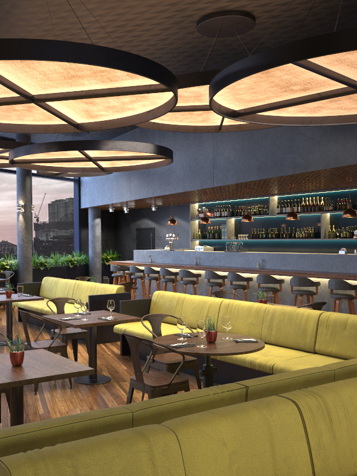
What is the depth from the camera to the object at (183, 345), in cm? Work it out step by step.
Edges: (169, 346), (194, 343)
Real span parallel to the image plane ≈ 21.8 cm
Span in the image = sqrt((194 - 169)^2 + (346 - 343)^2) = 25 px
Focal length ≈ 550 px
Depth = focal length * real span / span in the image = 550 * 21.8 / 25 = 479.6 cm
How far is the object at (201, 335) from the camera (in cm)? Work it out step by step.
Edges: (201, 320), (200, 347)
Real span parallel to the image plane ≈ 24.2 cm
Span in the image = sqrt((201 - 200)^2 + (347 - 320)^2) = 27 px
Depth = focal length * real span / span in the image = 550 * 24.2 / 27 = 493.0 cm
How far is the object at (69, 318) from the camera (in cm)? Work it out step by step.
Edges: (61, 319), (80, 318)
Real span parallel to the image plane ≈ 23.0 cm
Span in the image = sqrt((80 - 61)^2 + (319 - 318)^2) = 19 px
Depth = focal length * real span / span in the image = 550 * 23.0 / 19 = 665.8 cm
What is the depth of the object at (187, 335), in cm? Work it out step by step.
Edges: (174, 335), (198, 335)
Real span parallel to the image plane ≈ 22.4 cm
Span in the image = 198 - 174 = 24 px
Depth = focal length * real span / span in the image = 550 * 22.4 / 24 = 513.3 cm
